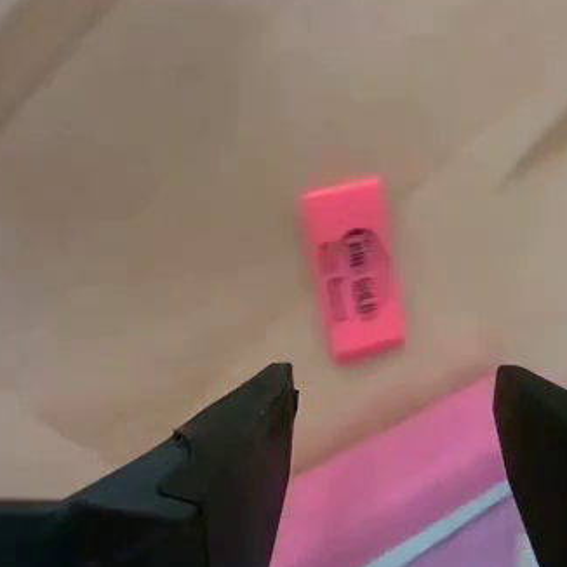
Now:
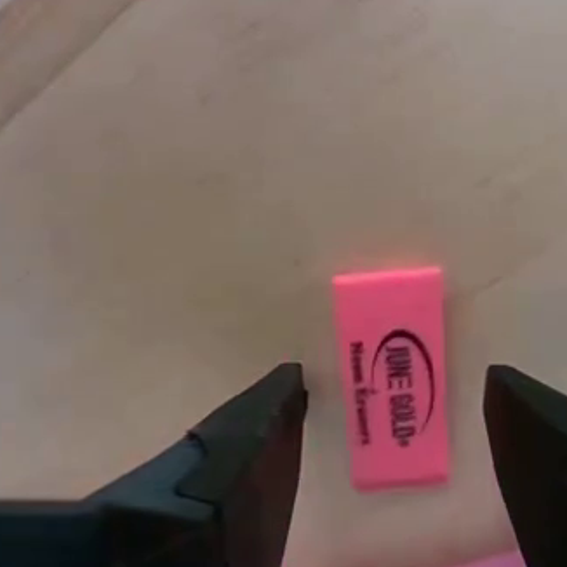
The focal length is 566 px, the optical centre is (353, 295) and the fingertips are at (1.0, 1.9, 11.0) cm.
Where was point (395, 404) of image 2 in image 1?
[358, 287]
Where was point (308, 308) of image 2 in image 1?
[282, 223]
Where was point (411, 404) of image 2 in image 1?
[370, 285]
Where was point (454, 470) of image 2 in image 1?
[409, 334]
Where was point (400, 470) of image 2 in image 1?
[367, 339]
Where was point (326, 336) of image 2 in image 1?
[298, 242]
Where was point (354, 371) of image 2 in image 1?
[323, 266]
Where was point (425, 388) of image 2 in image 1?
[380, 271]
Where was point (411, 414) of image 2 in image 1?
[371, 293]
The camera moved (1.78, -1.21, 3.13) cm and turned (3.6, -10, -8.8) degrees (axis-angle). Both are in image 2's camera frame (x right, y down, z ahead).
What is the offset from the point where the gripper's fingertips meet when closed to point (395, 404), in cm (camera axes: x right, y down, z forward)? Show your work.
Same point in image 1: (358, 287)
Lens distortion: small
Without the rotation = (358, 287) rotated by (-3.6, 10, 8.8) degrees = (456, 331)
Parallax in y = 331 − 404 = -73 px
Pixels from centre = 331 − 295 = 36 px
Depth = (focal length × move down − pixels from centre × move ahead) / parallax = (566 × (-1.21) − 36 × 3.13) / (-73) = (-684.86 − 112.68) / (-73) = -797.54 / (-73) = 10.9 cm
Right of the camera = (x − centre x) × depth / focal length = (395 − 353) × 10.9 / 566 = 0.8 cm
Down from the camera = (y − centre y) × depth / focal length = (404 − 295) × 10.9 / 566 = 2.1 cm
From the fingertips = (right, down, depth) − fingertips = (0.8, 2.1, 10.9) − (1.0, 1.9, 11.0) = (-0.2, 0.2, -0.1) cm
Between the fingers? yes
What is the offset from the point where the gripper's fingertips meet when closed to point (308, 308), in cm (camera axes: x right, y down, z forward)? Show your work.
Same point in image 1: (282, 223)
Lens distortion: small
Without the rotation = (282, 223) rotated by (-3.6, 10, 8.8) degrees = (390, 257)
Parallax in x = 390 − 308 = 82 px
Pixels from centre = 390 − 353 = 37 px
Depth = (focal length × move right − pixels from centre × move ahead) / parallax = (566 × 1.78 − 37 × 3.13) / 82 = (1007.48 − 115.81) / 82 = 891.67 / 82 = 10.9 cm
Right of the camera = (x − centre x) × depth / focal length = (308 − 353) × 10.9 / 566 = -0.9 cm
Down from the camera = (y − centre y) × depth / focal length = (308 − 295) × 10.9 / 566 = 0.3 cm
From the fingertips = (right, down, depth) − fingertips = (-0.9, 0.3, 10.9) − (1.0, 1.9, 11.0) = (-1.9, -1.6, -0.1) cm
Between the fingers? maybe
